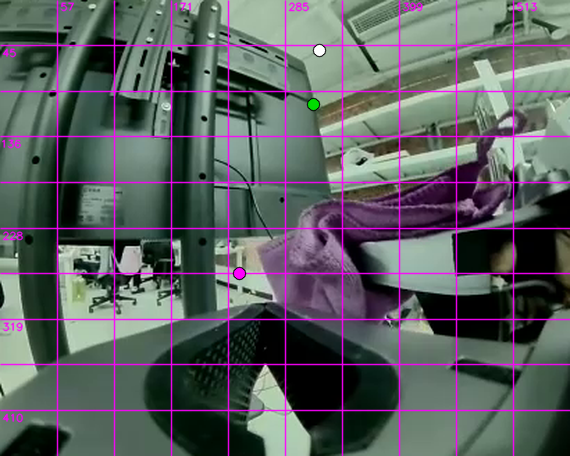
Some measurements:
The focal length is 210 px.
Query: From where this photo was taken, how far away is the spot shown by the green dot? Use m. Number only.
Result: 0.65
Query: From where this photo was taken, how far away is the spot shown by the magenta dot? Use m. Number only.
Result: 3.02
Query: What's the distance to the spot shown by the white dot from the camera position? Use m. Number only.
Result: 1.79
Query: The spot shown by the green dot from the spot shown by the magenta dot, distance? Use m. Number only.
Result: 2.71
